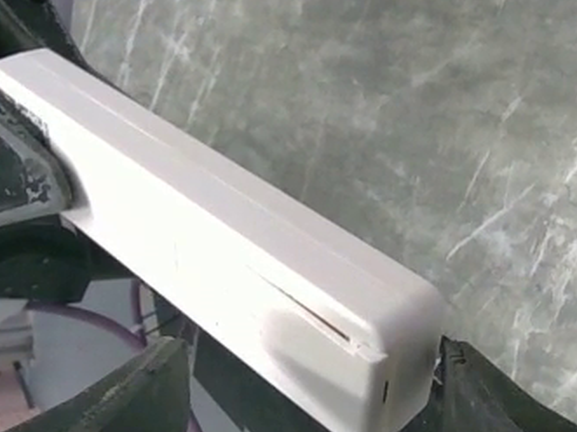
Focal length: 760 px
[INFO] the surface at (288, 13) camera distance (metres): 0.40
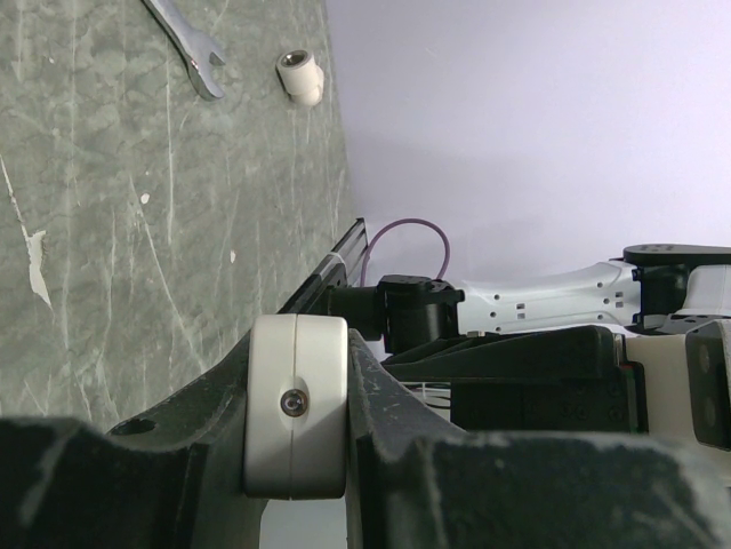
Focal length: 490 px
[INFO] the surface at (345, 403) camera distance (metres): 0.10
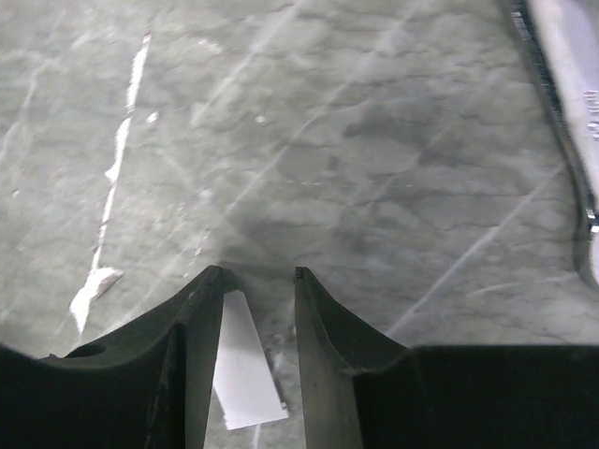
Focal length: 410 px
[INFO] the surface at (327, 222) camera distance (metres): 0.15
